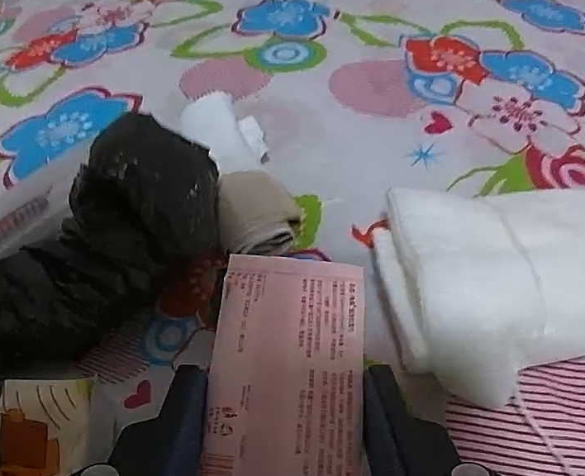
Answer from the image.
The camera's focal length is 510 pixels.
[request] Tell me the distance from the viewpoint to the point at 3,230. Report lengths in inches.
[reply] It's about 6.5 inches away.
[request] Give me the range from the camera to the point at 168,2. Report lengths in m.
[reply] The depth is 0.383 meters.
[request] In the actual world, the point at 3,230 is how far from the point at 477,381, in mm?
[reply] Around 164 millimeters, point to point.
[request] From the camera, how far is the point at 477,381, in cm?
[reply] It's roughly 12.2 centimeters from the lens.
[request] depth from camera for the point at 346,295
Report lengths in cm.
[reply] Approximately 13.5 centimeters.
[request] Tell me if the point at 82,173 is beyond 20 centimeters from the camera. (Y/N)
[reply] N
